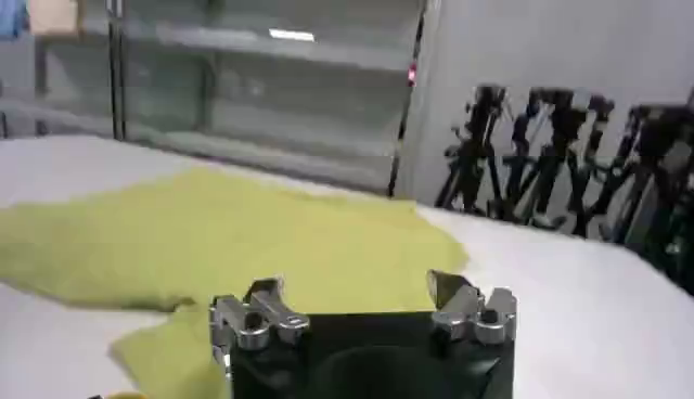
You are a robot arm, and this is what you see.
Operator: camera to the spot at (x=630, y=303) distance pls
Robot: ~361 millimeters
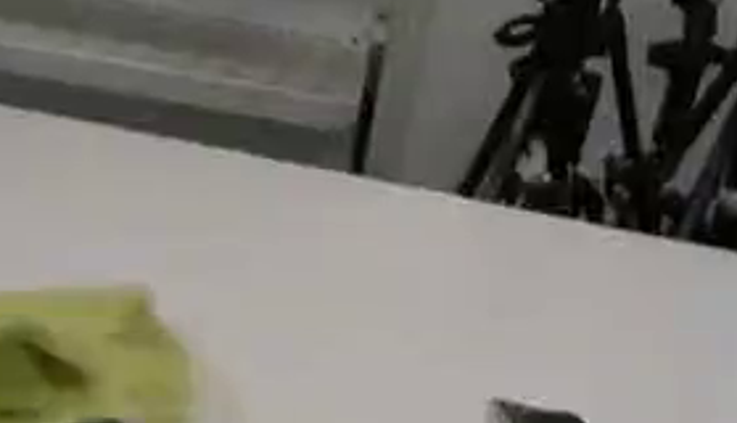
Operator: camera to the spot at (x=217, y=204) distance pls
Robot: ~540 millimeters
